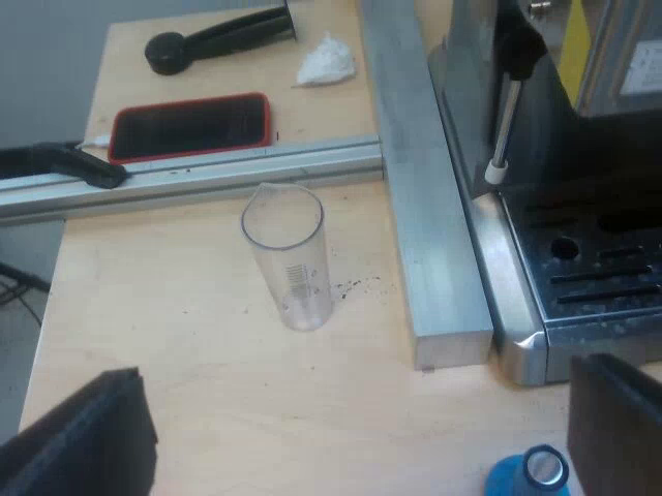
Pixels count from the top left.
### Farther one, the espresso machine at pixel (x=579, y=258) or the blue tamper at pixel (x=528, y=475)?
That would be the espresso machine.

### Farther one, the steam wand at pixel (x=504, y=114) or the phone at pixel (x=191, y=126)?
That would be the phone.

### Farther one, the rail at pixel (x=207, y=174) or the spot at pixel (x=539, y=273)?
That would be the rail at pixel (x=207, y=174).

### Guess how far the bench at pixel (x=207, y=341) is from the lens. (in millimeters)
It's 473mm away.

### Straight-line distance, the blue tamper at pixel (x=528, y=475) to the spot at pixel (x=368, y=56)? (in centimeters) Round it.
About 39cm, straight-line.

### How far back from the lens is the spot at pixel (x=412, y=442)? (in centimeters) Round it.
It's roughly 41cm from the lens.

